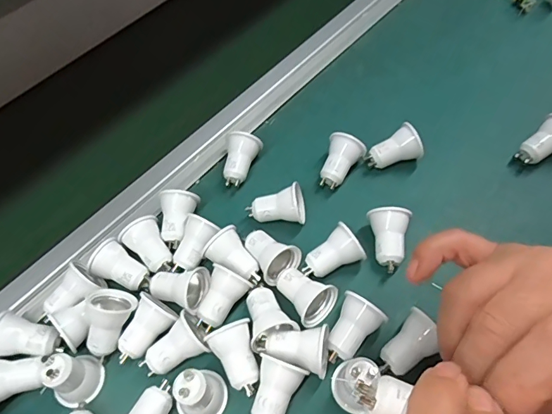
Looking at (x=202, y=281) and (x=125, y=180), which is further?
(x=125, y=180)

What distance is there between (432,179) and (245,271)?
0.596ft

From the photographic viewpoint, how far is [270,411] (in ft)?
0.861

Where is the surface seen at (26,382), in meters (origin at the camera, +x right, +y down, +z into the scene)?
(-0.168, 0.118, 0.287)

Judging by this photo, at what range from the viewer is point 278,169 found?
1.290 feet

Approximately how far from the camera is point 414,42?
1.546 feet

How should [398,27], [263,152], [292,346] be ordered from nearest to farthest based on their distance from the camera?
[292,346] < [263,152] < [398,27]

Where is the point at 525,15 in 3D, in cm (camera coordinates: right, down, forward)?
(28.1, -21.6, 48.2)

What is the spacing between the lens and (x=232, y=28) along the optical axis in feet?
2.523

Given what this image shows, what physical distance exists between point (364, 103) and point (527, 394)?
1.073 feet

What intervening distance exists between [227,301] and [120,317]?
73 mm

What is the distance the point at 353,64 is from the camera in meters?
0.461

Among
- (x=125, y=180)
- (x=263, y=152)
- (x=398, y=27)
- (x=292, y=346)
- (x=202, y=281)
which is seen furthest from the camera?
(x=125, y=180)

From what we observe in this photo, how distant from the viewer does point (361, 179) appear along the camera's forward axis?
381mm

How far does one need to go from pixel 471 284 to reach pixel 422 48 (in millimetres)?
340

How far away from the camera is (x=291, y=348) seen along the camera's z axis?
0.277 metres

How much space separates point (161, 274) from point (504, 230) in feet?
0.904

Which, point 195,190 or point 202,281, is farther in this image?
point 195,190

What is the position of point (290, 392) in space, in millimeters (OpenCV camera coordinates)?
(9, 116, 268)

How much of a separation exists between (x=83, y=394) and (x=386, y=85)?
0.386m

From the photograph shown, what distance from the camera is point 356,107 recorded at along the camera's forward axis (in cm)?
43.1

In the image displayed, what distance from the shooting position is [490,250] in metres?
0.228

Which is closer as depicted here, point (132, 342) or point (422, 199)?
point (132, 342)
